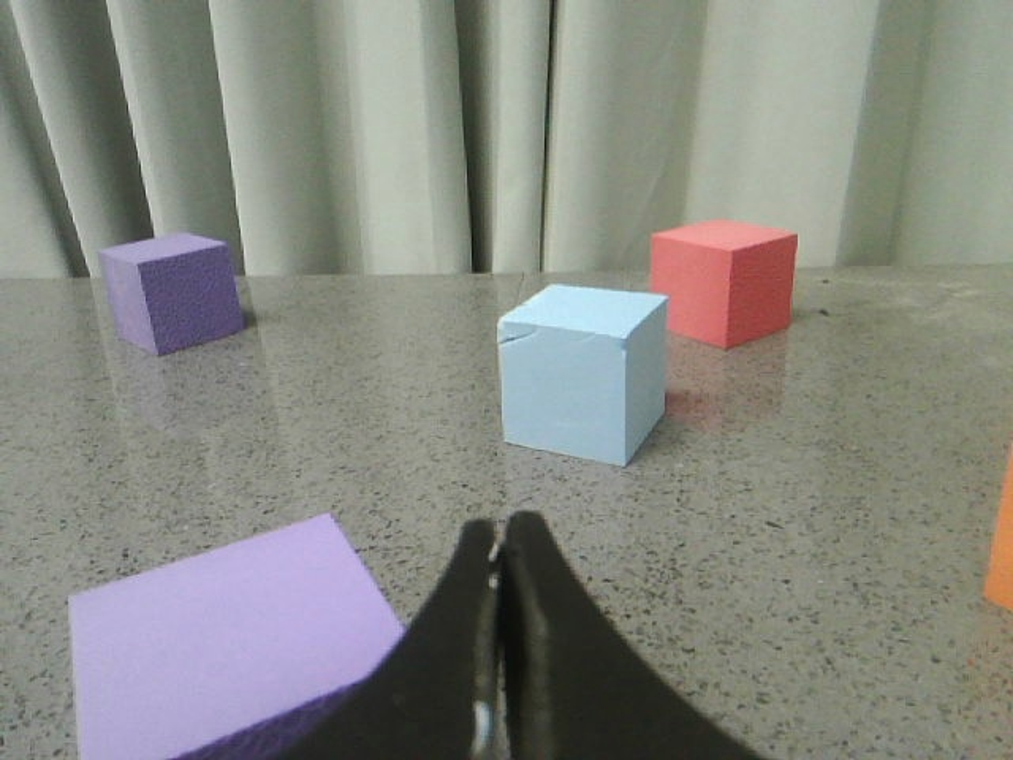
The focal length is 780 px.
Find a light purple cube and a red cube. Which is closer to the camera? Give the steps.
Light purple cube: at (223, 635), depth ~ 16.2 cm
Red cube: at (724, 281), depth ~ 44.7 cm
Compare the depths: 16.2 < 44.7
Closer: light purple cube
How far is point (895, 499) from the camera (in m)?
0.305
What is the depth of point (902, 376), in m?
0.413
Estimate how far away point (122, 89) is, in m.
0.659
